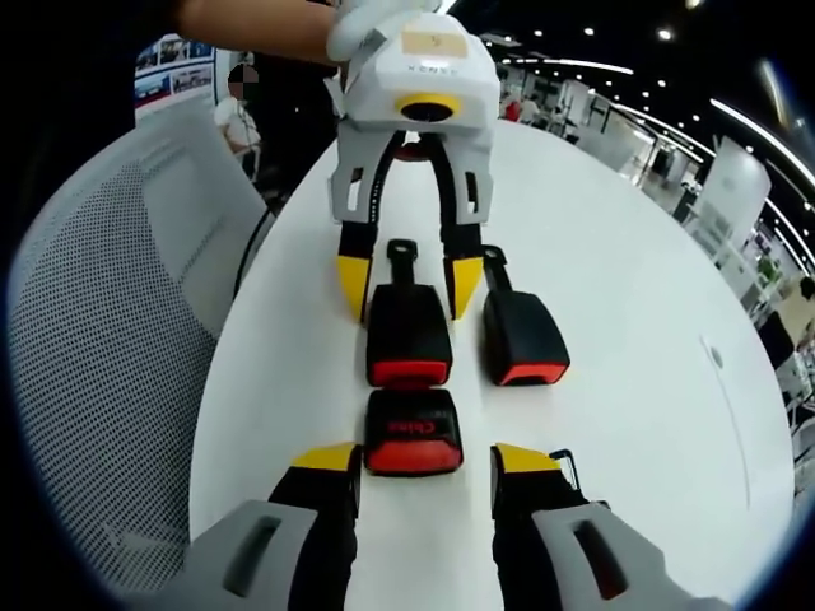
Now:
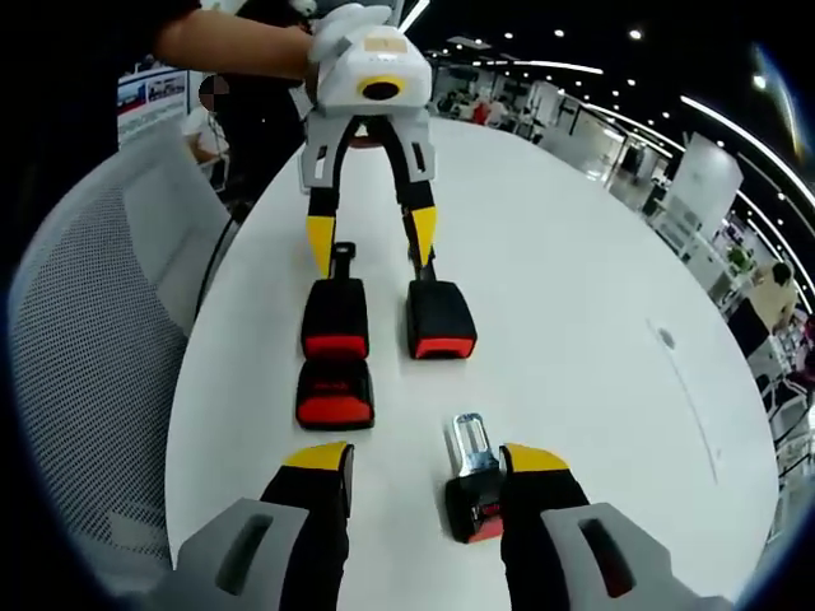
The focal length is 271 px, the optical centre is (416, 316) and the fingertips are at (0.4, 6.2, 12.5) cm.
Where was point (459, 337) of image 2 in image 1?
[552, 363]
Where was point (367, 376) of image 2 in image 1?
[453, 411]
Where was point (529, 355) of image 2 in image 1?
[609, 380]
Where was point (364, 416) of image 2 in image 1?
[452, 463]
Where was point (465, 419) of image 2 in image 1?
[556, 456]
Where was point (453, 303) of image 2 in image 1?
[541, 321]
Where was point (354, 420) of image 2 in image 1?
[441, 468]
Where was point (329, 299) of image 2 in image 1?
[394, 312]
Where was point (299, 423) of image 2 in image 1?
[371, 470]
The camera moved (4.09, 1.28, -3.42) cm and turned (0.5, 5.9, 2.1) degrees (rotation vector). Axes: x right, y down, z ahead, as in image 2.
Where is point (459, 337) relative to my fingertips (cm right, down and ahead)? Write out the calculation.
Same point in image 1: (552, 363)
Lens distortion: too large to triangulate
Estimated depth: about 20.6 cm
Right of the camera = (x - centre x) * depth / focal length = (459 - 416) * 20.6 / 271 = 3.3 cm
Down from the camera = (y - centre y) * depth / focal length = (337 - 316) * 20.6 / 271 = 1.6 cm
Offset = (right, down, depth) - fingertips = (3.3, 1.6, 20.6) - (0.4, 6.2, 12.5) = (2.9, -4.6, 8.1) cm
Between the fingers? no
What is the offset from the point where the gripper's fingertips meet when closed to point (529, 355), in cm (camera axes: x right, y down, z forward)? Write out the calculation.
Same point in image 1: (609, 380)
Lens distortion: too large to triangulate
Estimated depth: about 23.9 cm
Right of the camera: about 10.7 cm
Down from the camera: about 3.7 cm
Offset = (right, down, depth) - fingertips = (10.7, 3.7, 23.9) - (0.4, 6.2, 12.5) = (10.3, -2.5, 11.4) cm
Between the fingers? no
